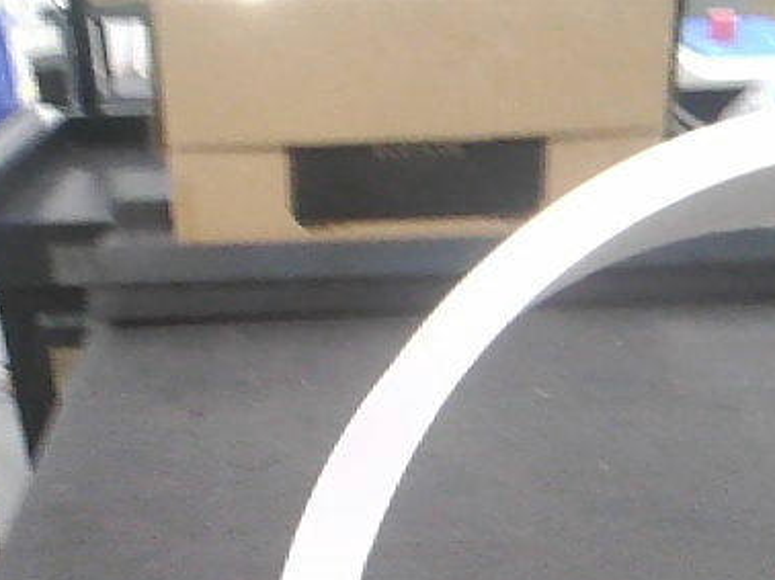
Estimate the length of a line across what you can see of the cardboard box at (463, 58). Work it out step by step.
Real size ≈ 45.5 cm
Edge pixels: (161, 72), (671, 49)
Apparent size = √((671 - 161)² + (72 - 49)²) = 511 px
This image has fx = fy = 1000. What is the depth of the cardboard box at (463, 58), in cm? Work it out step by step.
Distance = focal length · real size / apparent size = 1000 · 45.5 / 511 = 89.0 cm
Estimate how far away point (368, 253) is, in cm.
95.3
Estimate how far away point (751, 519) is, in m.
0.68
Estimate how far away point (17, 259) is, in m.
1.39
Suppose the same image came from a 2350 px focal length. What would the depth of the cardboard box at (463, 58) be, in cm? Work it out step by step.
Distance = focal length · real size / apparent size = 2350 · 45.5 / 511 = 209.2 cm
